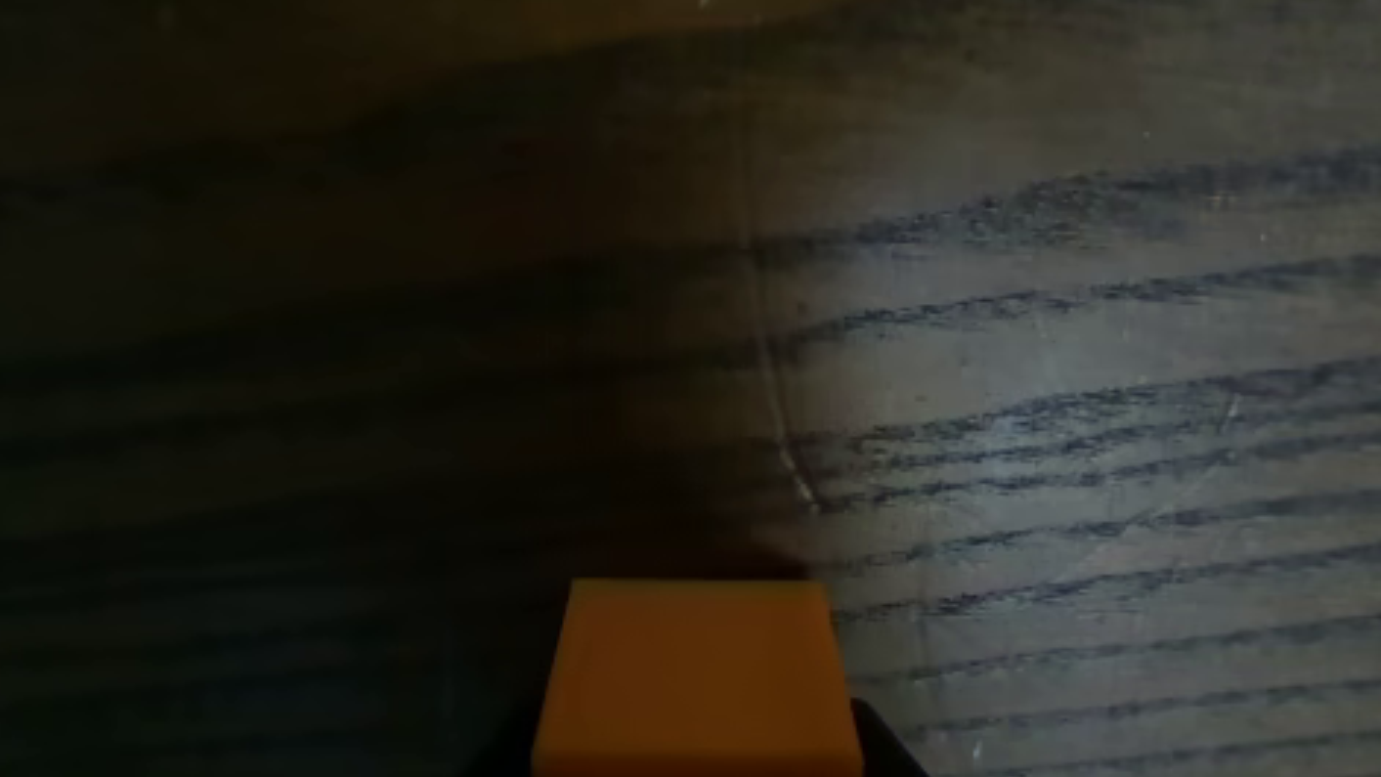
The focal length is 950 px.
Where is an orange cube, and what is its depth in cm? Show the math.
Pixel: (693, 743)
Edges: (535, 755), (860, 755)
Span in the image = 860 - 535 = 325 px
Real span: about 2.6 cm
Depth = focal length * real span / span in the image = 950 * 2.6 / 325 = 7.6 cm
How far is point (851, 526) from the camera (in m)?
0.097
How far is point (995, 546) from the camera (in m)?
0.099
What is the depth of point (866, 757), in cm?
8.2
